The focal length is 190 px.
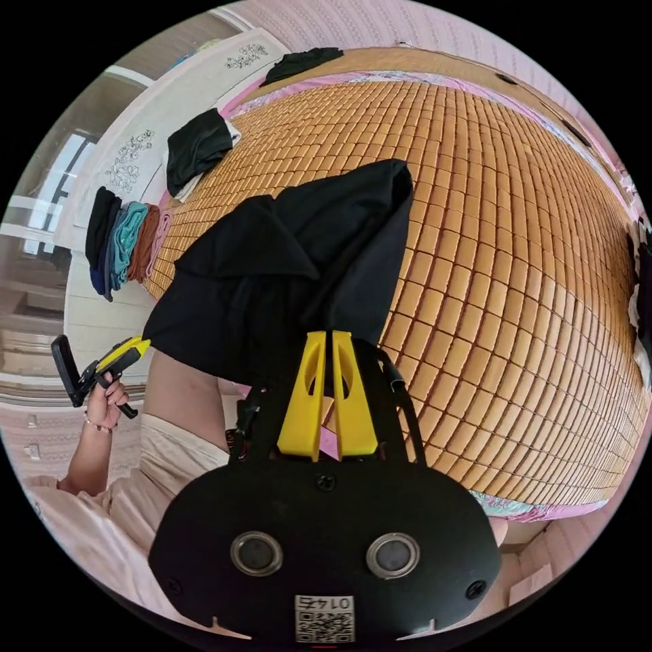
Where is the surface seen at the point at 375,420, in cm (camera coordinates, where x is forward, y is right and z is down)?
(6.6, 1.8, 3.2)

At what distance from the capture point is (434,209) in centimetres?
17.8

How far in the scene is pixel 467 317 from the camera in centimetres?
16.1

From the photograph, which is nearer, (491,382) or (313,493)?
(313,493)

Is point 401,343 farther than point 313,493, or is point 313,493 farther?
point 401,343

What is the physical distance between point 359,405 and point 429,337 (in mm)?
140

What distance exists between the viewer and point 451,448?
0.512 ft

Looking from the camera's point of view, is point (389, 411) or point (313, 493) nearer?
point (313, 493)

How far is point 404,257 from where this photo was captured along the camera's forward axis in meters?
0.188

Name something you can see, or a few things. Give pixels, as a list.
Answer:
- woven bamboo mat (489, 224)
- black short sleeve shirt (284, 272)
- headboard (136, 153)

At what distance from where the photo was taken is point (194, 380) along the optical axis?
0.327 metres

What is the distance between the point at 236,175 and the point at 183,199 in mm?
259

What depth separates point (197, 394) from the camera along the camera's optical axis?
0.315 metres

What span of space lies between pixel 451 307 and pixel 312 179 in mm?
269

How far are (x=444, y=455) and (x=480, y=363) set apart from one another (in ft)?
0.345

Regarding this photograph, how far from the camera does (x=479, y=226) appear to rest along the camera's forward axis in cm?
15.8

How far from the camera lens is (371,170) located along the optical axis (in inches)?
7.20

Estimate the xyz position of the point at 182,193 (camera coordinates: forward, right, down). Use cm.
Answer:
(36.8, -42.5, -41.3)
